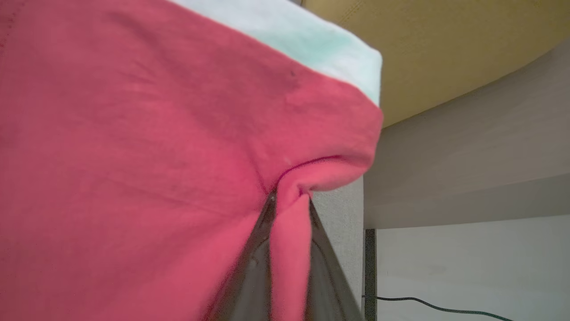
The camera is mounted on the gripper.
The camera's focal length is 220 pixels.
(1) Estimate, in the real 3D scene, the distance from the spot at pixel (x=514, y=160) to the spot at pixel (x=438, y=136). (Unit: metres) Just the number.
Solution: 0.127
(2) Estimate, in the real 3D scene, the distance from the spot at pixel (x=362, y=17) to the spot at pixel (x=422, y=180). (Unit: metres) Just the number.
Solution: 0.324
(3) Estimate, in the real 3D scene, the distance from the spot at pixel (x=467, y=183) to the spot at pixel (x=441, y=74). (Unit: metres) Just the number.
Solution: 0.200
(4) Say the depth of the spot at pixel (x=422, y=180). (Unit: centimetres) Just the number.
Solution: 44.9
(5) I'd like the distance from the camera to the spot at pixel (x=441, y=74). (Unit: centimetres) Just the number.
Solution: 37.0
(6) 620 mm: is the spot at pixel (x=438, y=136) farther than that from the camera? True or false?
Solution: False
